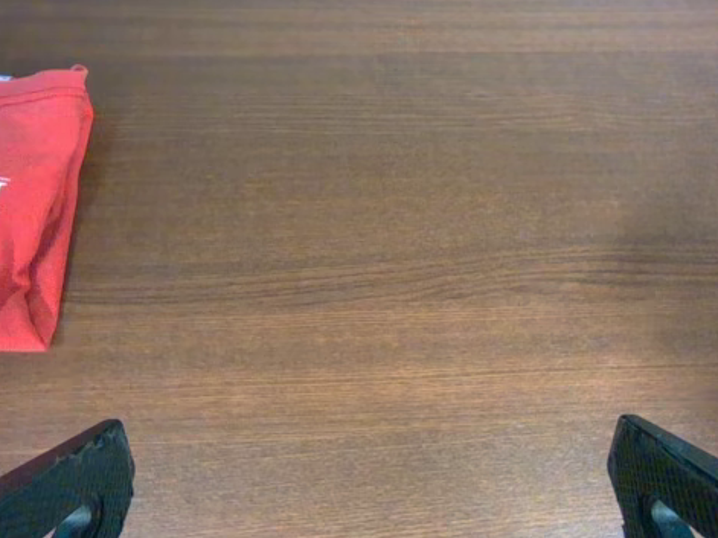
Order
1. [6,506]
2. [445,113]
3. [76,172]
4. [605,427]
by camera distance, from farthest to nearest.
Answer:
[445,113]
[76,172]
[605,427]
[6,506]

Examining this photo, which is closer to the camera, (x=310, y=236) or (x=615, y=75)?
(x=310, y=236)

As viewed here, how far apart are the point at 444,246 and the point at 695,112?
1.021 feet

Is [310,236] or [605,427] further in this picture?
[310,236]

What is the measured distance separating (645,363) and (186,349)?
35.3cm

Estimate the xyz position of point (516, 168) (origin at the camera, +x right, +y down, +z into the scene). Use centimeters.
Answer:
(14.5, -9.3, 45.1)

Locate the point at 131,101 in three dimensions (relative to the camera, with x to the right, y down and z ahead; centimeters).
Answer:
(-21.6, -16.0, 47.7)

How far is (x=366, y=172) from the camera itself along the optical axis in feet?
1.463

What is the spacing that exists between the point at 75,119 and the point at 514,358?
40.8 centimetres

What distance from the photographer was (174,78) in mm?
490

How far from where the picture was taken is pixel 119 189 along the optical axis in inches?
17.13

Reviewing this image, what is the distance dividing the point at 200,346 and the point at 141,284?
74 millimetres

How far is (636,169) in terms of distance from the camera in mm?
454

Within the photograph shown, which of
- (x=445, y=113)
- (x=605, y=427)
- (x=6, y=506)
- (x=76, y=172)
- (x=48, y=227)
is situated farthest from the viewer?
(x=445, y=113)

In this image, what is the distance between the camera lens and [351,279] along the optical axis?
1.320 ft

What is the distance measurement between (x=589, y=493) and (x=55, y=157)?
0.477 meters

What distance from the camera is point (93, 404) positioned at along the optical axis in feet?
1.179

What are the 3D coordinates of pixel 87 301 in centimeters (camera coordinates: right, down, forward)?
(-21.2, 2.5, 39.2)

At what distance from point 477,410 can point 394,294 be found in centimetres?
10.9

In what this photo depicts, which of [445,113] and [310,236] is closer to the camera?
[310,236]

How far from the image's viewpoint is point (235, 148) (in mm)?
456

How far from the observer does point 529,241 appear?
42.0 centimetres

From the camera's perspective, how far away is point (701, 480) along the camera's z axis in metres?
0.068
